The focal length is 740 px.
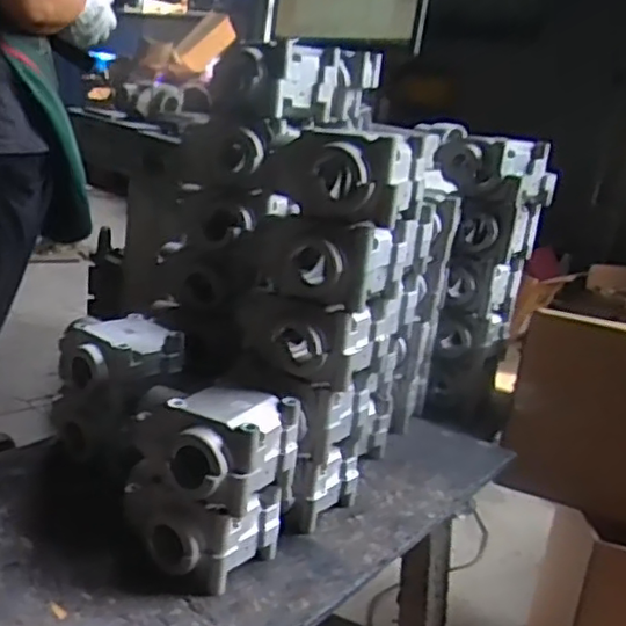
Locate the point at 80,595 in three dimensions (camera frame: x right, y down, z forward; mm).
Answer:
(-214, 260, 653)

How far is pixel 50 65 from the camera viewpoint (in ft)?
3.768

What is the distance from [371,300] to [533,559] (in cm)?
114.7

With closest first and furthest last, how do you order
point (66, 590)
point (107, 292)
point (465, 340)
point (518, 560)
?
point (66, 590) < point (465, 340) < point (518, 560) < point (107, 292)

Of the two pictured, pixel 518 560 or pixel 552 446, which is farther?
pixel 518 560

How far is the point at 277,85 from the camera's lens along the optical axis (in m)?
0.864

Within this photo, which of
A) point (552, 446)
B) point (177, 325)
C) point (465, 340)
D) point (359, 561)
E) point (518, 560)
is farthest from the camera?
point (518, 560)

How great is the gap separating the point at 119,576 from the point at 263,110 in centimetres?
53.5

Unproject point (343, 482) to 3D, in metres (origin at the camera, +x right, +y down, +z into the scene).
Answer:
(0.035, 0.198, 0.863)

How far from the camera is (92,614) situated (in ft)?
2.068

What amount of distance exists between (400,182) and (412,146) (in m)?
0.051

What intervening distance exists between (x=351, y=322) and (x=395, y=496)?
278 millimetres

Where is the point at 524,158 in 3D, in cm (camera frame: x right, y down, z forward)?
(28.5, -20.8, 106.3)

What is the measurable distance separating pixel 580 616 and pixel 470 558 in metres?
0.770

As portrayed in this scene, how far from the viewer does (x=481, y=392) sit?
3.948ft

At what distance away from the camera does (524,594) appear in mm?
1647

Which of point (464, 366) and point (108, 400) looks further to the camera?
point (464, 366)

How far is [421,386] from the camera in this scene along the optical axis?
115.3 centimetres

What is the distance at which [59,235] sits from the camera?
4.239 feet

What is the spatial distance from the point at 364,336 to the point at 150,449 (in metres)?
0.252

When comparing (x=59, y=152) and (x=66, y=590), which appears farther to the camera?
(x=59, y=152)

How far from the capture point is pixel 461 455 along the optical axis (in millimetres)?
1065

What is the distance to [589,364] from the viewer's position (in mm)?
1231
